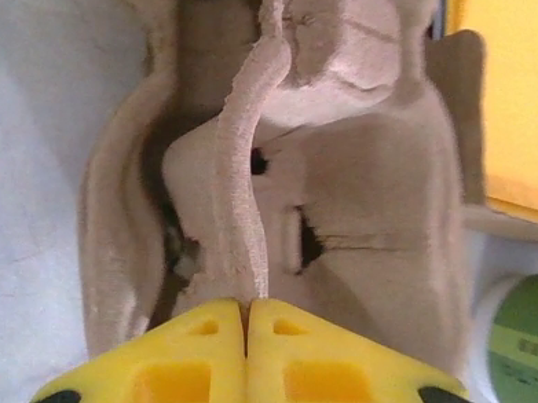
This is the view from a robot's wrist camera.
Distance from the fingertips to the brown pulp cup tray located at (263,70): 4.7 cm.
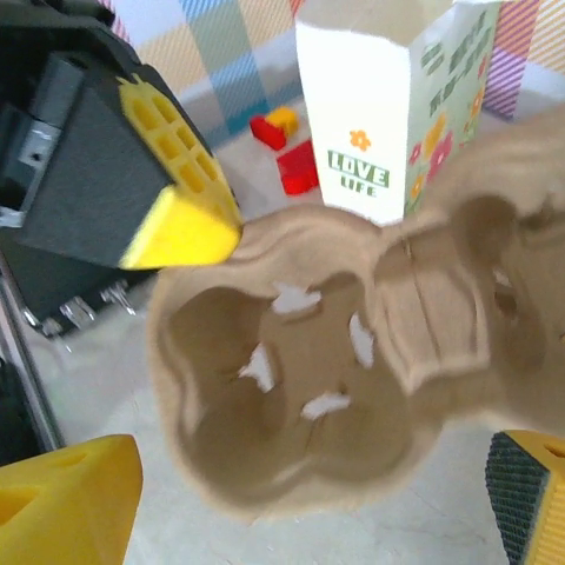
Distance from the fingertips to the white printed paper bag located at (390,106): 36.8 cm.
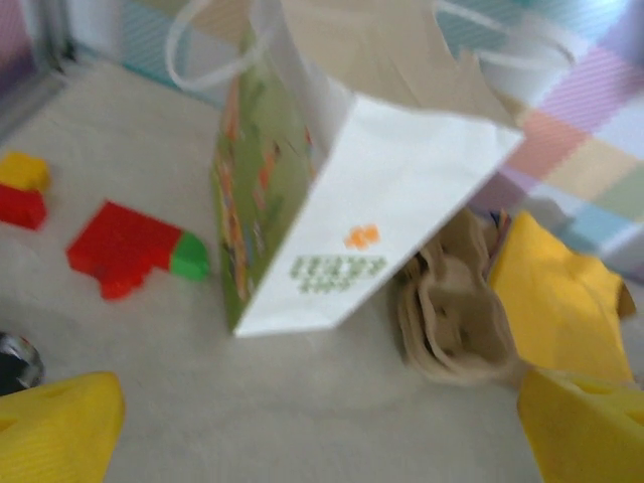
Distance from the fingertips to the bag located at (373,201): 16.1 cm.
